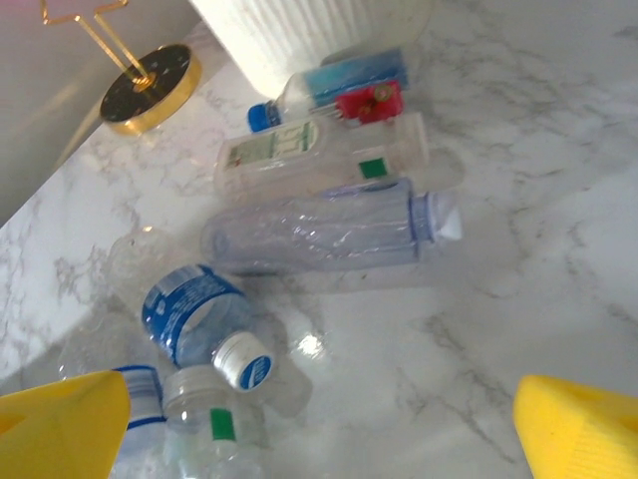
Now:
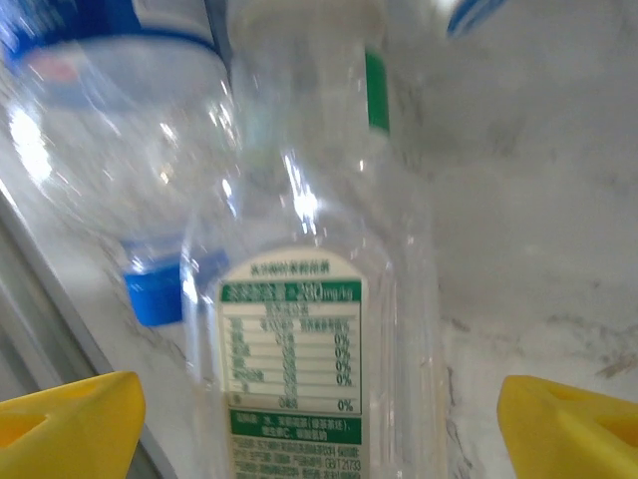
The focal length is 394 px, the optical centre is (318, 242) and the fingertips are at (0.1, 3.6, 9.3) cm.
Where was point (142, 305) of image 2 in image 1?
out of view
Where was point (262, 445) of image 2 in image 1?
out of view
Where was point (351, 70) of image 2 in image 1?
[206, 420]
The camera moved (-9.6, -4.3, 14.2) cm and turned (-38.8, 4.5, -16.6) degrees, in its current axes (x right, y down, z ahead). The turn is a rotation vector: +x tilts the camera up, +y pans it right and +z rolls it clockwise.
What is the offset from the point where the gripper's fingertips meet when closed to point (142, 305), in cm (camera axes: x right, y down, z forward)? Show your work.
In image 1: out of view, so can't triangulate
Depth by eye ≈ 10.9 cm
Right of the camera = (x - centre x) × depth / focal length = (142 - 318) × 10.9 / 394 = -4.9 cm
Down from the camera = (y - centre y) × depth / focal length = (305 - 242) × 10.9 / 394 = 1.7 cm
Offset = (right, down, depth) - fingertips = (-4.9, 1.7, 10.9) - (0.1, 3.6, 9.3) = (-5.0, -1.9, 1.6) cm
Between the fingers? no
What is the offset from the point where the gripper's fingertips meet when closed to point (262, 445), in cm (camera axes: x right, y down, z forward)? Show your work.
In image 1: out of view, so can't triangulate
Depth by eye ≈ 7.8 cm
Right of the camera = (x - centre x) × depth / focal length = (262 - 318) × 7.8 / 394 = -1.1 cm
Down from the camera = (y - centre y) × depth / focal length = (445 - 242) × 7.8 / 394 = 4.0 cm
Offset = (right, down, depth) - fingertips = (-1.1, 4.0, 7.8) - (0.1, 3.6, 9.3) = (-1.2, 0.4, -1.5) cm
Between the fingers? yes
